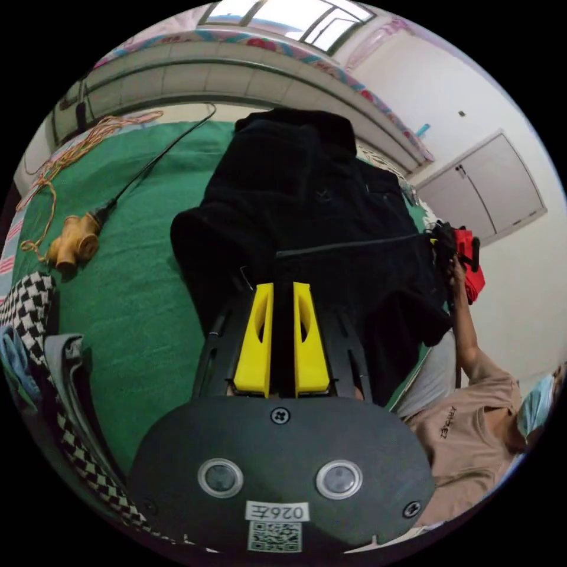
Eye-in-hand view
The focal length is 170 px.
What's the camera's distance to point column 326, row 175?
around 33.2 centimetres

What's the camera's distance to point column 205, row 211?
around 18.0 centimetres

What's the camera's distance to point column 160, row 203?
around 21.9 centimetres

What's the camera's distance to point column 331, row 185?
around 34.1 centimetres

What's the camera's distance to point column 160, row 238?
around 20.8 centimetres

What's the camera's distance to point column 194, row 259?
around 19.8 centimetres

